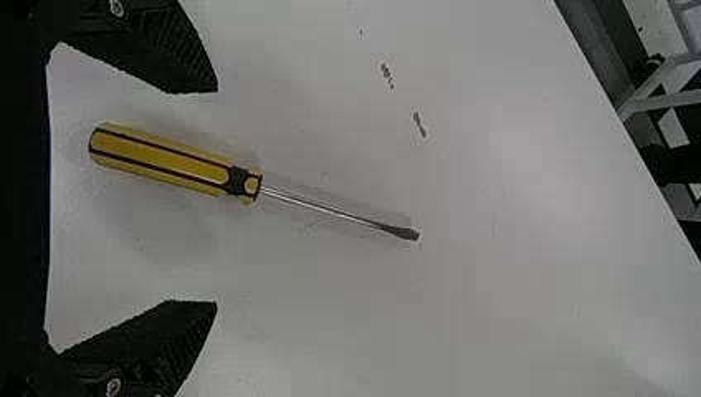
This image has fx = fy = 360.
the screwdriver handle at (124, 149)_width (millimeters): 19
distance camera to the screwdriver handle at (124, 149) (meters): 0.16
